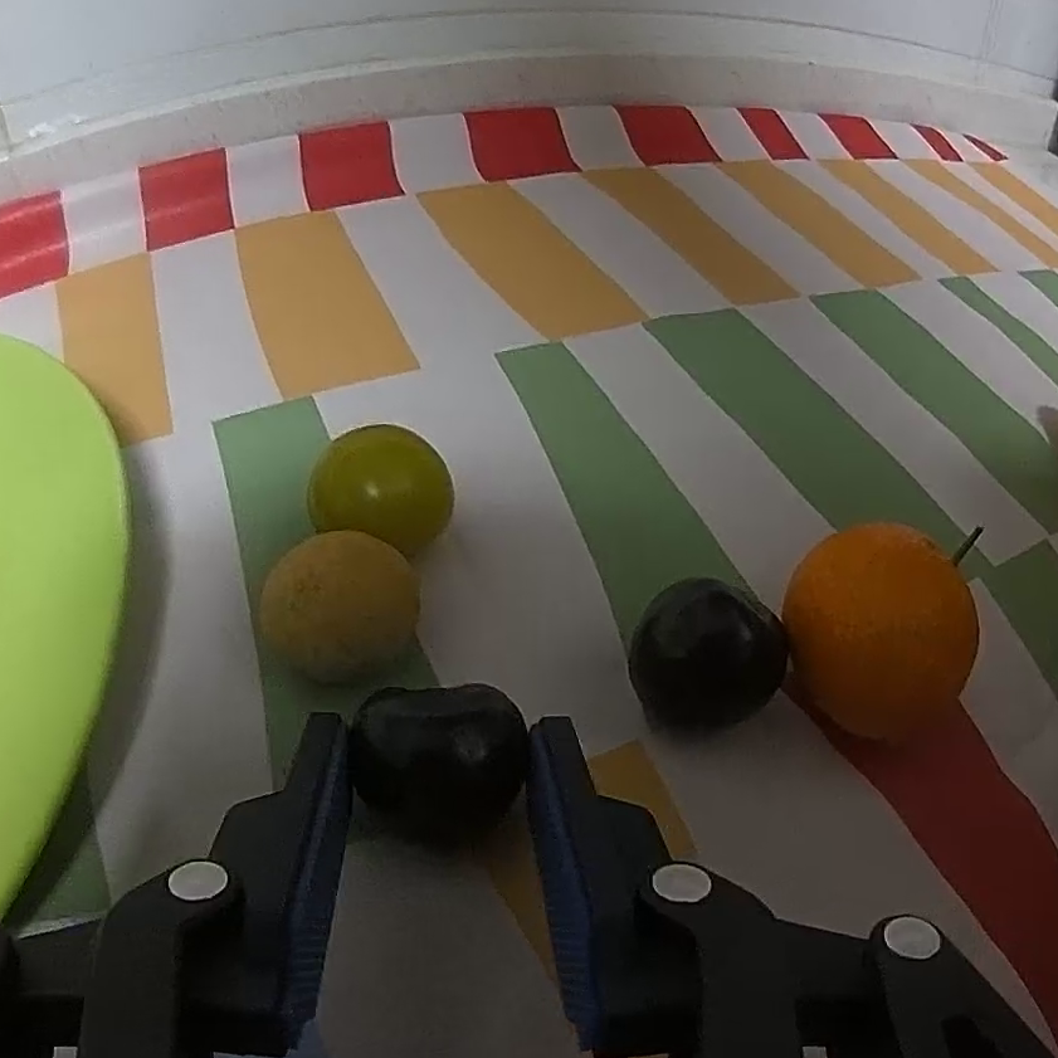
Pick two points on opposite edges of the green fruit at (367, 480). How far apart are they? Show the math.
True span ≈ 2.8 cm
Edge pixels: (314, 466), (451, 504)
Apparent span = √((451 - 314)² + (504 - 466)²) = 142 px
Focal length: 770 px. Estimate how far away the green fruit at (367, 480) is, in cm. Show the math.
Depth = focal length × true span / apparent span = 770 × 2.8 / 142 = 15.2 cm
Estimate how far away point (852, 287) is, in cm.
23.9
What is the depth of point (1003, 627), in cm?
14.6
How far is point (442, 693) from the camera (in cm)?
11.9
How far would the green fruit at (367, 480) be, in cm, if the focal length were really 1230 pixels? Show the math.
Depth = focal length × true span / apparent span = 1230 × 2.8 / 142 = 24.3 cm
